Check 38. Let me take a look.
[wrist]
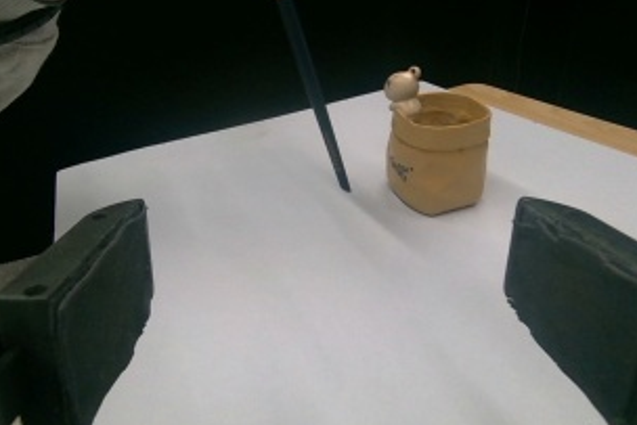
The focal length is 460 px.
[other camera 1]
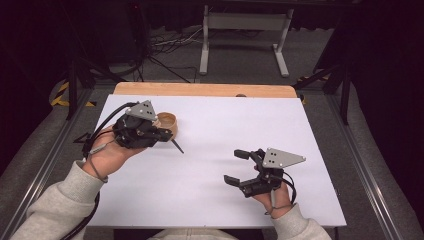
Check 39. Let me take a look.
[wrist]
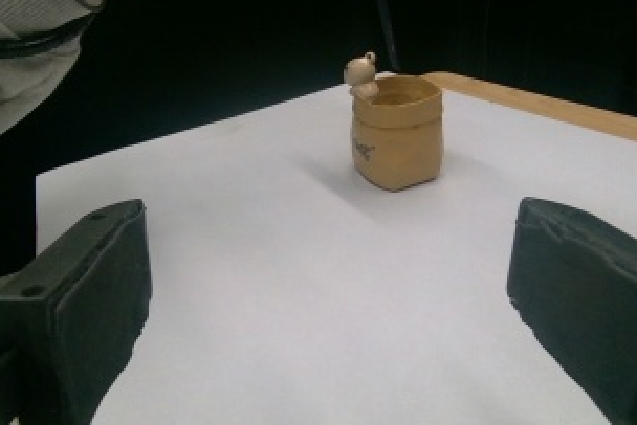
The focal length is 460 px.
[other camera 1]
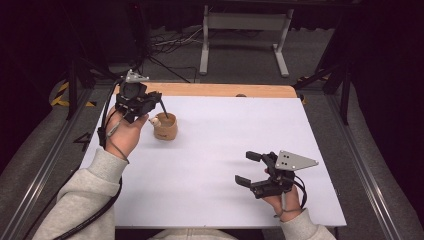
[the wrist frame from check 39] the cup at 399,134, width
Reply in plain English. 72 mm wide.
